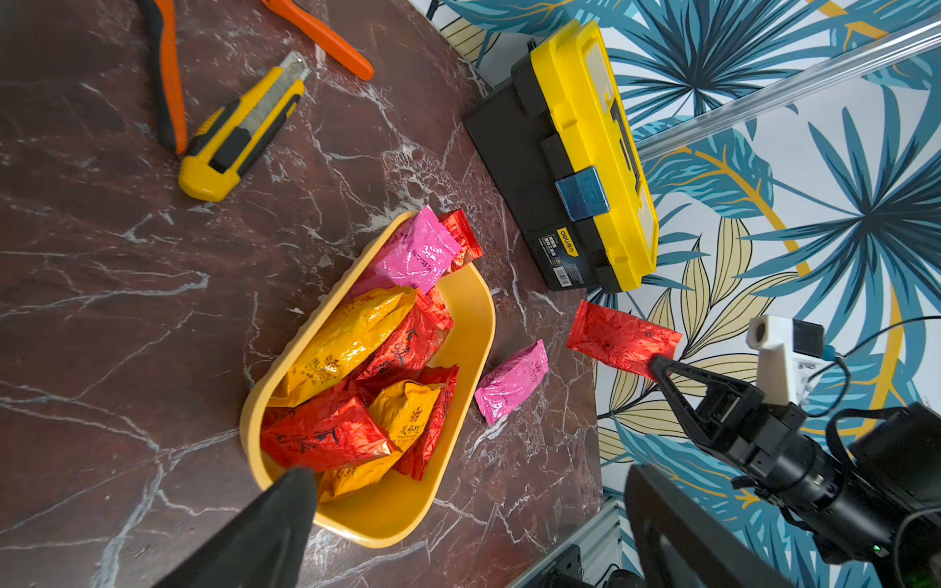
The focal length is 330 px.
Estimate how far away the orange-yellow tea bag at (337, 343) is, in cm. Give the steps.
Actual size: about 3.5 cm
Edge pixels: (321, 327), (358, 364)
Apparent size = sqrt((358 - 321)^2 + (364 - 327)^2) = 52 px
Depth = focal length * actual size / apparent size = 330 * 3.5 / 52 = 22.2 cm
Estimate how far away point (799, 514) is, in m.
0.285
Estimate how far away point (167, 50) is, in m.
0.219
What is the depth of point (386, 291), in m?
0.262
